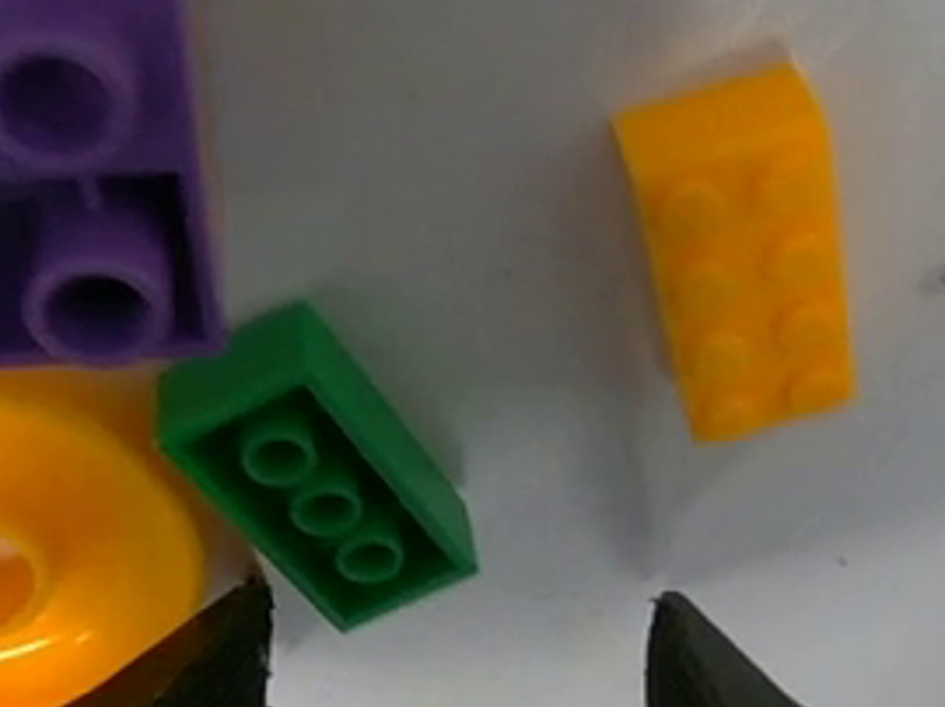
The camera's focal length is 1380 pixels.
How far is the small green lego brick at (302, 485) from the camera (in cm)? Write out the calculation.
Real size: about 1.7 cm
Endpoints: (246, 531), (393, 413)
Size in the image = sqrt((393 - 246)^2 + (531 - 413)^2) = 189 px
Depth = focal length * real size / size in the image = 1380 * 1.7 / 189 = 12.4 cm
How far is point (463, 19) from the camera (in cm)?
10.6
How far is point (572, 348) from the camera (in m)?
0.131
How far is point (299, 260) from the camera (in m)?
0.119
